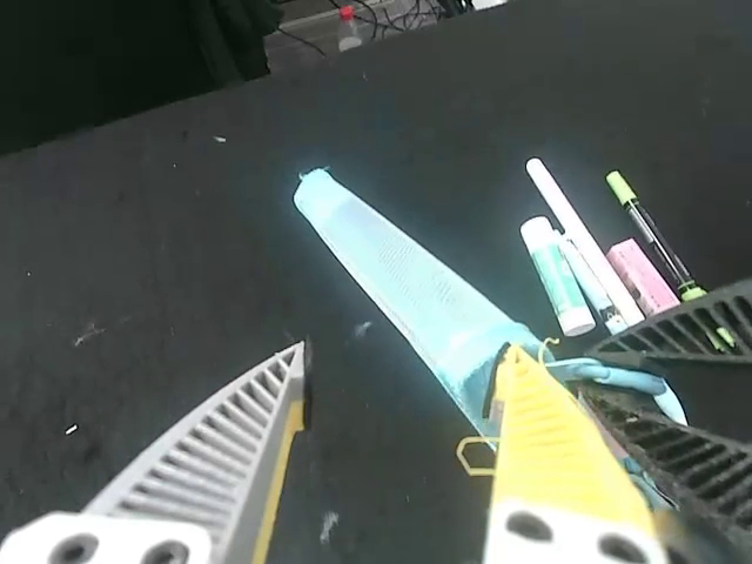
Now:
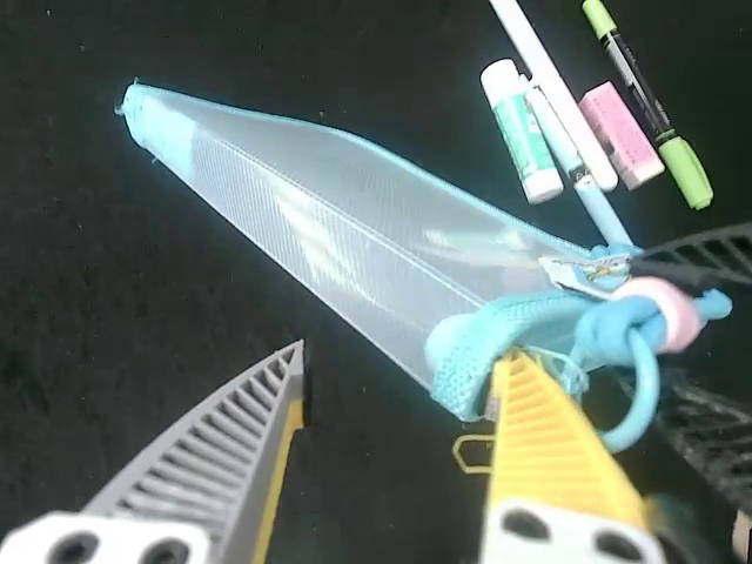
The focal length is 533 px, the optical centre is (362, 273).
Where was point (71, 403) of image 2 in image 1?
hidden
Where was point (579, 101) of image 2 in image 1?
[607, 253]
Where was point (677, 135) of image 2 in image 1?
[697, 285]
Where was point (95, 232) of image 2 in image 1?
[183, 336]
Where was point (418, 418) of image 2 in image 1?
[460, 534]
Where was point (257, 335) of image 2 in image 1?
[313, 438]
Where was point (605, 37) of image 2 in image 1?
[627, 203]
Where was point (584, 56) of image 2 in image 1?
[609, 218]
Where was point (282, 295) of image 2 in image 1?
[339, 403]
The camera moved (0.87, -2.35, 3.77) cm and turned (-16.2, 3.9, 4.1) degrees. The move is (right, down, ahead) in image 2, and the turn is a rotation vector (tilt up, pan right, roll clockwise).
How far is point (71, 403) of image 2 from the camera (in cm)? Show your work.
Match in image 1: hidden, so can't triangulate
Depth ≈ 27.6 cm
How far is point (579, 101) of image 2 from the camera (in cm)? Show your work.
Match in image 1: (607, 253)
Lens distortion: small
Without the rotation = (607, 253) rotated by (16.2, -3.9, -4.1) degrees = (569, 82)
Shift in y = 82 - 101 = -19 px
Pixels from centre = 82 - 273 = -191 px
Depth = (focal length * move down - pixels from centre * move ahead) / shift = (533 * (-2.35) - (-191) * 3.77) / (-19) = (-1252.55 - (-720.07)) / (-19) = -532.48 / (-19) = 28.0 cm
